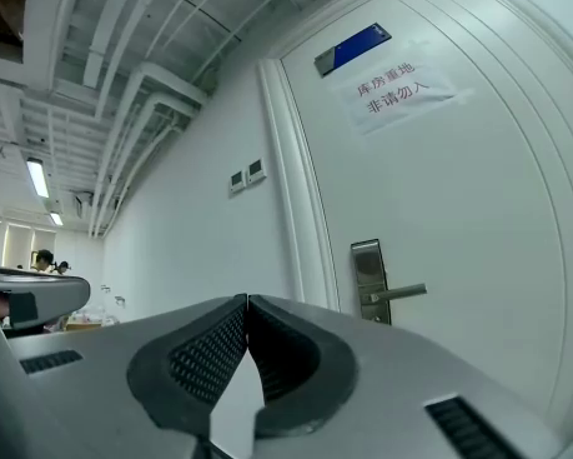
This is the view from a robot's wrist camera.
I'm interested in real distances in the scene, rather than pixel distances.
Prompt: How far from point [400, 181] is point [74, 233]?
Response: about 594.0 cm

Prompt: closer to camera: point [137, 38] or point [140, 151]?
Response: point [137, 38]

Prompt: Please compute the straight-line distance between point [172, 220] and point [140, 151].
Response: about 134.2 cm

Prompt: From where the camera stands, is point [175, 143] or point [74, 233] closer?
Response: point [175, 143]

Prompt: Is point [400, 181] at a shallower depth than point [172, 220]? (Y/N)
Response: Y

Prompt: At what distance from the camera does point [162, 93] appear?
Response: about 91.8 cm

